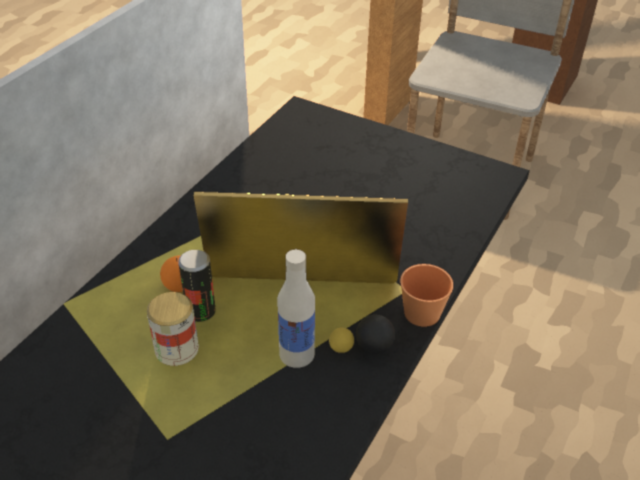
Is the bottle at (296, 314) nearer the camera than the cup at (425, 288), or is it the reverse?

The bottle is closest.

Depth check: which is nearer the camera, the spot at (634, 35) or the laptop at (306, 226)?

The laptop at (306, 226), it seems.

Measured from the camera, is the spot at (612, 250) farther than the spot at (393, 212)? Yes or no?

Yes.

